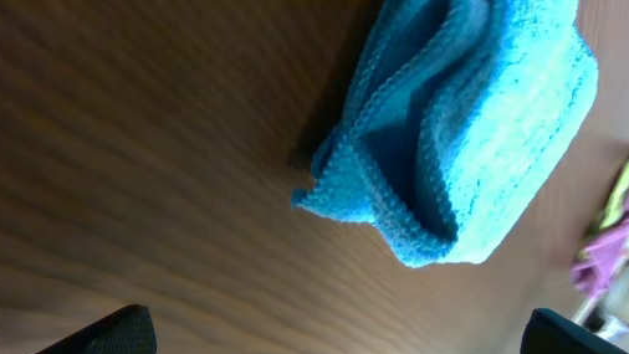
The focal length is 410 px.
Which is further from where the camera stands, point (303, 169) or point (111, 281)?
point (303, 169)

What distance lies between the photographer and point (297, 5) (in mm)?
117

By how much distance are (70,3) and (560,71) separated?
0.541ft

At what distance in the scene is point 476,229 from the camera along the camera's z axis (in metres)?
0.174

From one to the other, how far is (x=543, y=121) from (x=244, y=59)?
5.19 inches

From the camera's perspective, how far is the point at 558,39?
0.138m

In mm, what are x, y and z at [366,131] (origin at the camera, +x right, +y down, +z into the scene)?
(16, -14, 121)

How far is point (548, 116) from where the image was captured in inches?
6.75

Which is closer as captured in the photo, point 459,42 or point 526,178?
point 459,42

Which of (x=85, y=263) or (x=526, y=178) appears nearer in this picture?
(x=85, y=263)

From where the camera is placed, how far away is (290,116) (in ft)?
0.441

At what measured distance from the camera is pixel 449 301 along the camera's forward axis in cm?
33.0

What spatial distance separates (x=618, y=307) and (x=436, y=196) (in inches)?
58.32

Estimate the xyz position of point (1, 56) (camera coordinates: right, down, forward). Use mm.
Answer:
(-62, -24, 83)

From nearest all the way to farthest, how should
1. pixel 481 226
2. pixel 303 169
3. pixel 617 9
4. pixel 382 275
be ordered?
1. pixel 303 169
2. pixel 481 226
3. pixel 382 275
4. pixel 617 9

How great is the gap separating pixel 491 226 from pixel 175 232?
0.137m

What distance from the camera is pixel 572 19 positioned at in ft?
0.460

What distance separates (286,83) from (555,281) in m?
0.643

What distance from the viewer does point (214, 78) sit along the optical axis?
112mm

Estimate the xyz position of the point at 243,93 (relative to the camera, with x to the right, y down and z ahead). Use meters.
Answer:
(-0.021, -0.024, 0.120)

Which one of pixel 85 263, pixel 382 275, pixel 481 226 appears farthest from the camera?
pixel 382 275

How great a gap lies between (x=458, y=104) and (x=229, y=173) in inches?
2.94

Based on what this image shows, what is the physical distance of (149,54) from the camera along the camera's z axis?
9.9 centimetres
